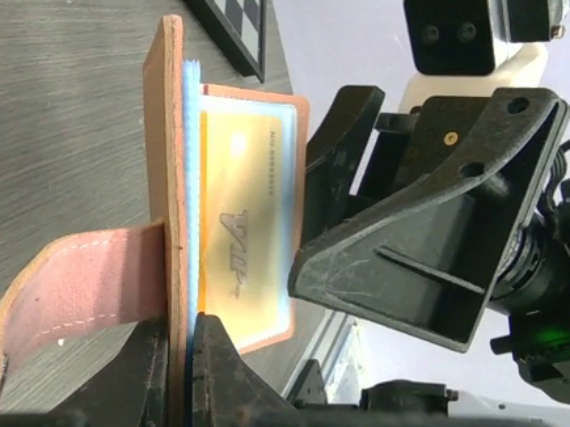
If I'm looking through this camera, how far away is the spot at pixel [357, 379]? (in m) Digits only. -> 0.823
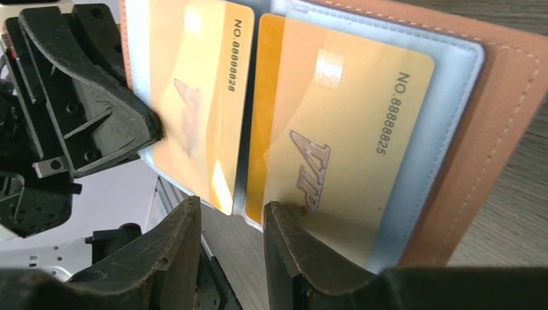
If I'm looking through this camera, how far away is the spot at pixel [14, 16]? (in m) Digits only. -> 0.223
